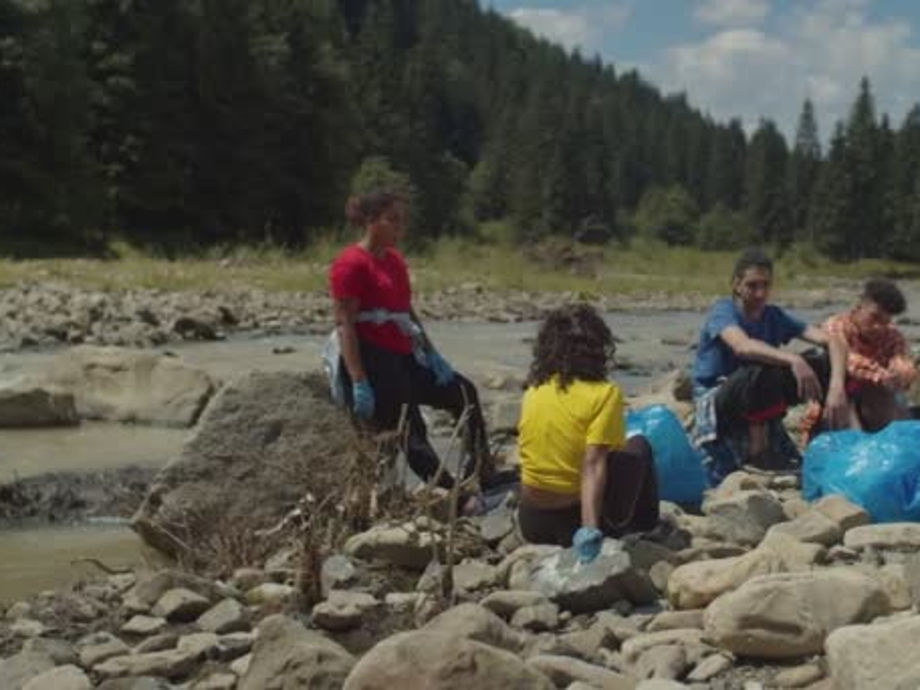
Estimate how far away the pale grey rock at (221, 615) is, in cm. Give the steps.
Endpoints: (195, 624), (247, 609)
Real size ~ 19.9 cm
Size in pixels = sqrt((247 - 195)**2 + (624 - 609)**2) = 54 px
Focal length ~ 1190 px
Distance = focal length * real size / size in pixels = 1190 * 19.9 / 54 = 438.5 cm
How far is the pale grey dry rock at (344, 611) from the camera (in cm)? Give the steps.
Endpoints: (314, 605), (375, 608)
Real size ~ 22.5 cm
Size in pixels = sqrt((375 - 314)**2 + (608 - 605)**2) = 61 px
Distance = focal length * real size / size in pixels = 1190 * 22.5 / 61 = 438.9 cm
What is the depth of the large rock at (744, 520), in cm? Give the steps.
Endpoints: (704, 522), (786, 515)
Real size ~ 36.6 cm
Size in pixels = sqrt((786 - 704)**2 + (522 - 515)**2) = 82 px
Distance = focal length * real size / size in pixels = 1190 * 36.6 / 82 = 531.1 cm
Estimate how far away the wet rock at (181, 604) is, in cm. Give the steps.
Endpoints: (153, 605), (211, 604)
Real size ~ 22.0 cm
Size in pixels = sqrt((211 - 153)**2 + (605 - 604)**2) = 58 px
Distance = focal length * real size / size in pixels = 1190 * 22.0 / 58 = 451.4 cm
